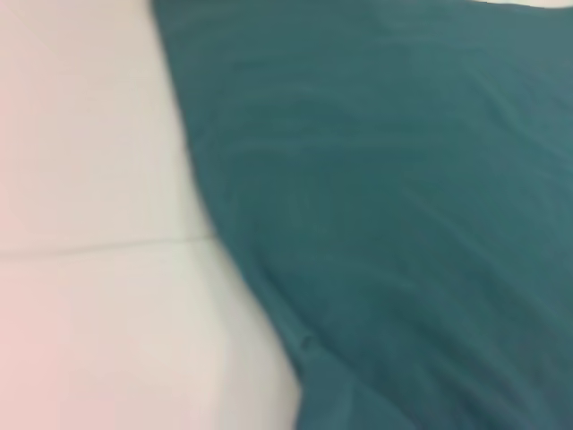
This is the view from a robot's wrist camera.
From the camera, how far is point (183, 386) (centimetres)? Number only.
29

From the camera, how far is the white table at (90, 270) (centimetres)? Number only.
33

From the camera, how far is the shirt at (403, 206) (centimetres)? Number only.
40

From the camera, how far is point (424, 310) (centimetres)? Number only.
34

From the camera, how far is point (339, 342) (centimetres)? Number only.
31

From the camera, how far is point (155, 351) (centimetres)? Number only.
30

